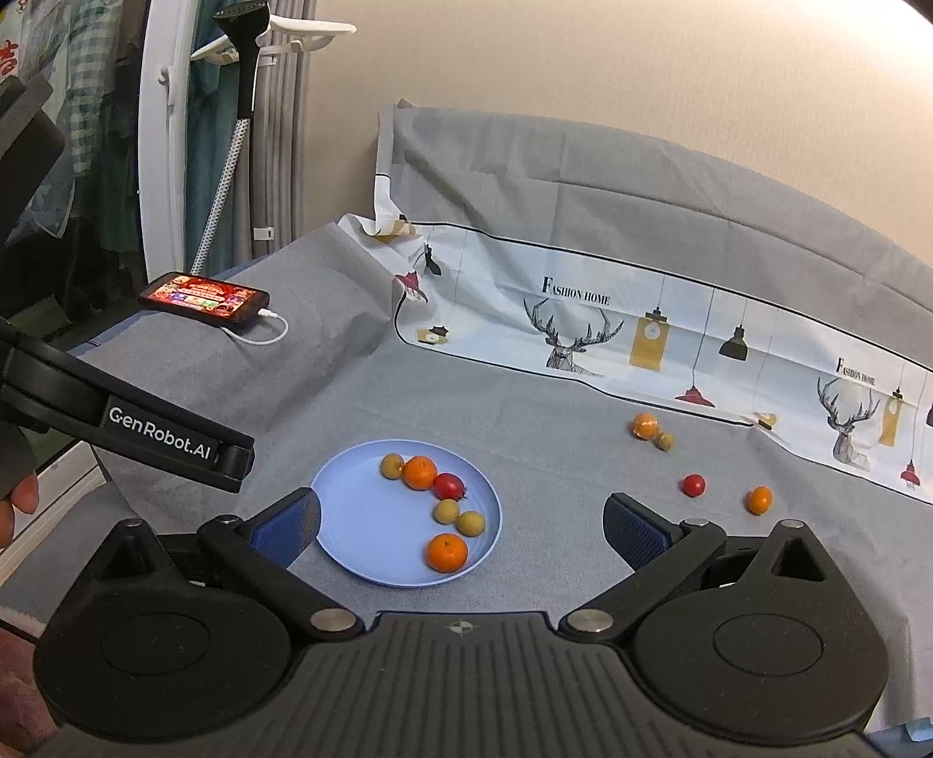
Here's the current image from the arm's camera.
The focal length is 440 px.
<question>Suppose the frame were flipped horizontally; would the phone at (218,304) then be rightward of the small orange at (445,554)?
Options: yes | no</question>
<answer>yes</answer>
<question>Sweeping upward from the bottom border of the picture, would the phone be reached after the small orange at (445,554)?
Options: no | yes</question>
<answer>yes</answer>
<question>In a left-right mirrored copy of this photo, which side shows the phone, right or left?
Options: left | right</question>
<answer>right</answer>
